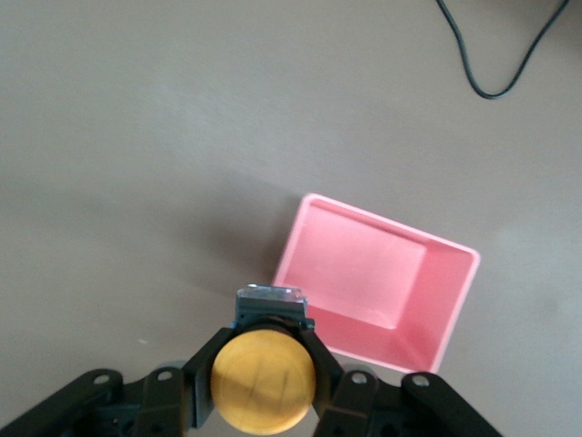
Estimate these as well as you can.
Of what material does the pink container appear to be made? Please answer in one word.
Plastic
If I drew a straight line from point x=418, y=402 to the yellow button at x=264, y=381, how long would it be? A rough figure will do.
2 inches
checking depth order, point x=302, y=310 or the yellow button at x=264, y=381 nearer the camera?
the yellow button at x=264, y=381
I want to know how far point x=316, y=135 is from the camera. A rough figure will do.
13 inches
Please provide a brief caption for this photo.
Robot gripper beside an empty container
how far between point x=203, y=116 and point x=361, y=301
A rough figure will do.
9 inches
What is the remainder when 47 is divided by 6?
The remainder is 5
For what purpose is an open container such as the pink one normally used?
Holding or storing items
